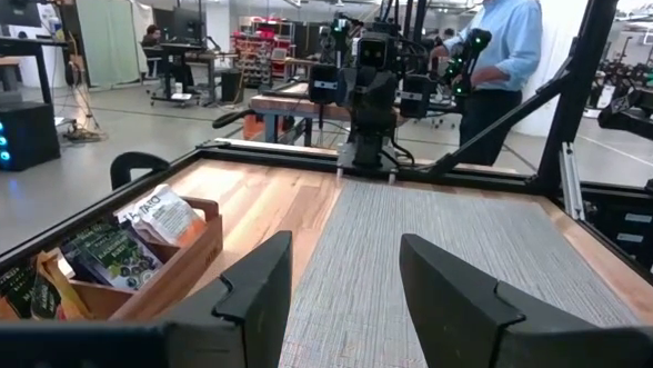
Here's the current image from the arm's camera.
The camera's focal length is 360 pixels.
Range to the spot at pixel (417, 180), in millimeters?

Around 762 millimeters.

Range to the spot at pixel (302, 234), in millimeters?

Around 501 millimeters.

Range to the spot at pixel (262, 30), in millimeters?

Around 4706 millimeters.

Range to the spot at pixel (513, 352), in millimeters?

Around 56 millimeters.

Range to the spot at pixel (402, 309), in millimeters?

Around 363 millimeters.

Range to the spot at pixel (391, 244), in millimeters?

Around 486 millimeters.

